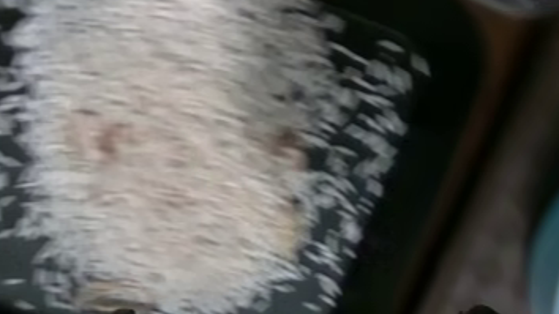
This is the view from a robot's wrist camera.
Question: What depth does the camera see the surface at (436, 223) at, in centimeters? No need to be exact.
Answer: Around 20 cm.

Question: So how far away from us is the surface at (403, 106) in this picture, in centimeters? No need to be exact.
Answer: Around 20 cm.

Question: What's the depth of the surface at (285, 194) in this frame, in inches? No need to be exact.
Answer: Around 8 in.

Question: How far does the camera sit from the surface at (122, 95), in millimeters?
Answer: Around 193 mm.

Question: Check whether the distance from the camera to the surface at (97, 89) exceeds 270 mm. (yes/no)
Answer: No.

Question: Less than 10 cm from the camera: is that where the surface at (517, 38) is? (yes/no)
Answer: No.

